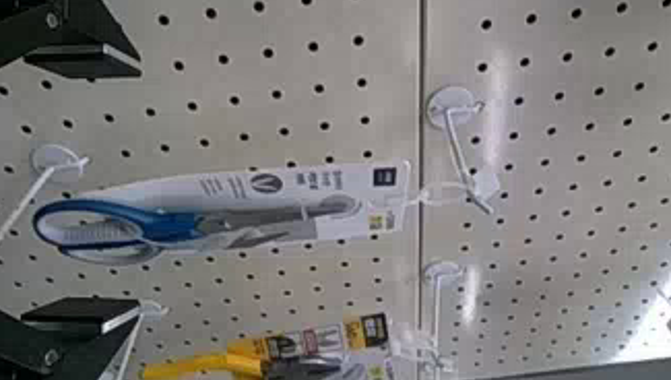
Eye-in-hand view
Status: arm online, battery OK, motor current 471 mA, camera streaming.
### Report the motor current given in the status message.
471 mA

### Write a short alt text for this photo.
Packaged hand tools with blue and yellow handles hang on a pegboard display, with black gripper parts at the left.

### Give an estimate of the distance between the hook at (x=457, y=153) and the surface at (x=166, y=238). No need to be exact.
Roughly 183 millimeters.

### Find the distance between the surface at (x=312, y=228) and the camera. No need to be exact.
I'd estimate 266 millimeters.

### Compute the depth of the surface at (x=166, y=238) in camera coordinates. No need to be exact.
252 millimeters, roughly.

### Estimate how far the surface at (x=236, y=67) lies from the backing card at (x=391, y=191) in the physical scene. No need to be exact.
Looks like 131 millimeters.

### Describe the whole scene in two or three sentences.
A pale pegboard wall with rows of dark holes holds several hooks, and a blue-handled cutting tool on a white card hangs from one of them. Below it is a yellow-handled tool on a yellow and black card, partly cut off by the bottom of the photo. Black gripper-like parts stick in from the left edge.

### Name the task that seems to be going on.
Handling packaged tools on pegboard hooks

